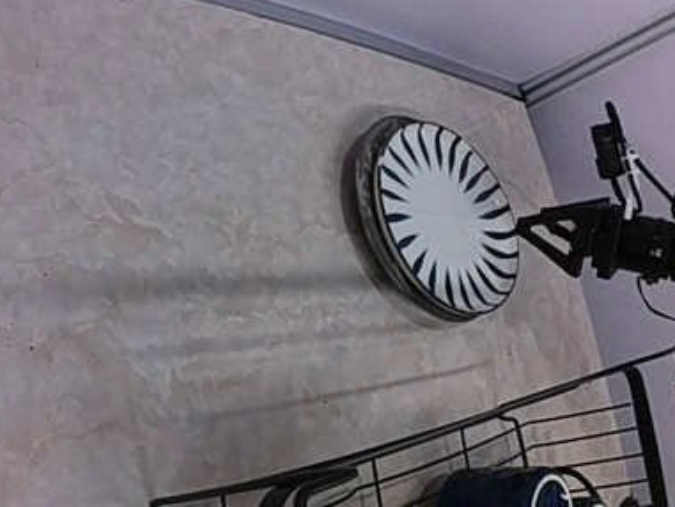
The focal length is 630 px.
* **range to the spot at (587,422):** 29 inches
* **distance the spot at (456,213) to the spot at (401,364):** 7 inches
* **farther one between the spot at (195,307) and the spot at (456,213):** The spot at (456,213)
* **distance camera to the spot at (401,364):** 21 inches
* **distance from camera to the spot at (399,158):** 23 inches
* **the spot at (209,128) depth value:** 19 inches
